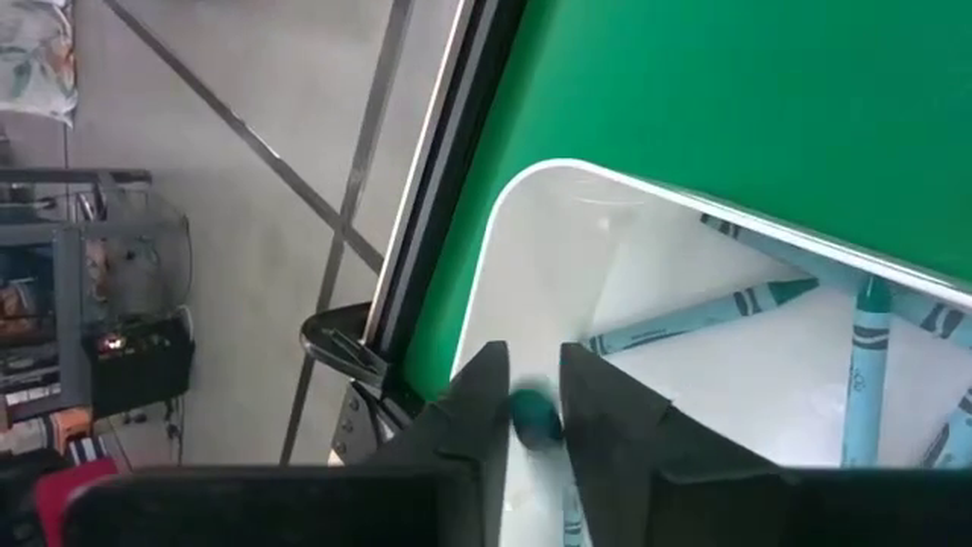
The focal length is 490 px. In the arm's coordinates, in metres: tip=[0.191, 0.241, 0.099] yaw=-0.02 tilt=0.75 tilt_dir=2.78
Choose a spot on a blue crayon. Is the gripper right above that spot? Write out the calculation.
Blue crayon: at (764, 297)
Where the gripper would land: (696, 303)
Gap right in the picture ≈ 0.023 m
Gap up in the picture ≈ 0.005 m
Picture right, in the arm's axes = (cos(yaw), sin(yaw)) = (cos(-0.02), sin(-0.02)) = (1.000, -0.020)
Picture up, in the arm's axes = (-sin(yaw), cos(yaw)) = (0.020, 1.000)
Move = gap right * picture right + gap up * picture up = 0.023 * (1.000, -0.020) + 0.005 * (0.020, 1.000) = (0.023, 0.005) m
Target = tip + move = (0.191, 0.241) + (0.023, 0.005) = (0.214, 0.246) m
Distance to move = sqrt(0.023^2 + 0.005^2) = 0.024 m
Lined up (within 0.02 m)? 0.024 >= 0.02, so no
